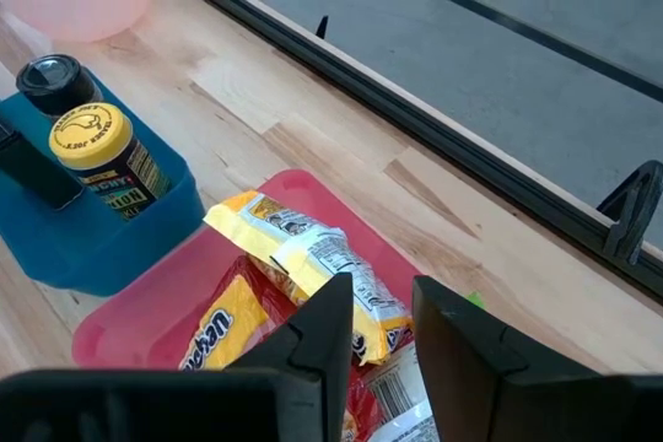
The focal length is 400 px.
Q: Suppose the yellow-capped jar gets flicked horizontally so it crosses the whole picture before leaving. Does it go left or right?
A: Right
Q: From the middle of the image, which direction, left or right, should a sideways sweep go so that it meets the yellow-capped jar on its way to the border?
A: Left
